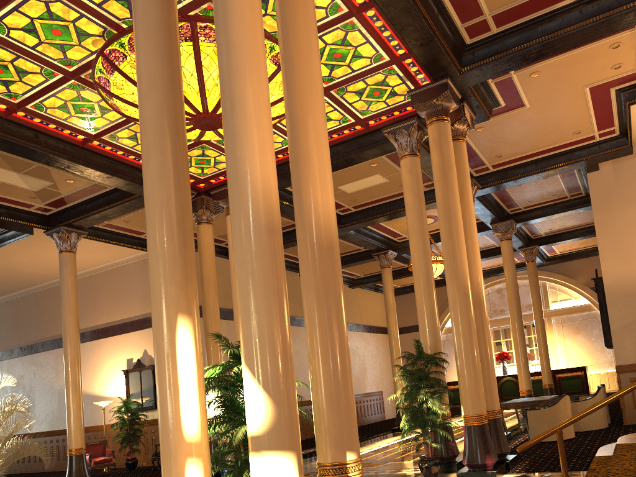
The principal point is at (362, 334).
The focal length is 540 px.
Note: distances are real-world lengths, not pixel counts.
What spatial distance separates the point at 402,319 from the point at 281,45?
22.6 meters

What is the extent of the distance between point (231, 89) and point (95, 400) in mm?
15566

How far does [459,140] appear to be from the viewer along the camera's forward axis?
8885 mm

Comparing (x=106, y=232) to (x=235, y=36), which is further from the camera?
(x=106, y=232)

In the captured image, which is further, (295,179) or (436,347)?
(436,347)

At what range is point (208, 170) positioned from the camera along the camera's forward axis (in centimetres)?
1084

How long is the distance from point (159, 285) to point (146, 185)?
793 millimetres

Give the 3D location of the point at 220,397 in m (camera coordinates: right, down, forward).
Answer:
(-1.12, 0.51, 4.37)

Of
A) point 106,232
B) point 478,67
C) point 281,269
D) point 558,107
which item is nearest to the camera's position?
point 281,269

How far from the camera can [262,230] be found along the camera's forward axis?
3.65 meters

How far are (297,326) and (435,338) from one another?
1098cm

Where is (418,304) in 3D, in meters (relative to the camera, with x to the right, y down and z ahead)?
(0.97, -0.51, 9.07)

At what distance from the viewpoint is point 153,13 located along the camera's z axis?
4.22 m

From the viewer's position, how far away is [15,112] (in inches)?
316

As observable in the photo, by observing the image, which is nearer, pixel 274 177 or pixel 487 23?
pixel 274 177

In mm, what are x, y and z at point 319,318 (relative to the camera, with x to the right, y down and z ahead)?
(-329, -131, 4317)

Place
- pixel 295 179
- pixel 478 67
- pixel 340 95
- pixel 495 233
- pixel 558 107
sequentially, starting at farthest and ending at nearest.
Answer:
pixel 495 233 > pixel 558 107 > pixel 340 95 > pixel 478 67 > pixel 295 179

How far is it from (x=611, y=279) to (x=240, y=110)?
429 inches

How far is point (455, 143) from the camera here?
889cm

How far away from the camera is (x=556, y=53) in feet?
25.3

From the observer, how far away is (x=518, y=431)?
13.4 metres

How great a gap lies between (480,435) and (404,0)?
5635 millimetres

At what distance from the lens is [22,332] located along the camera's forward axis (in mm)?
18891
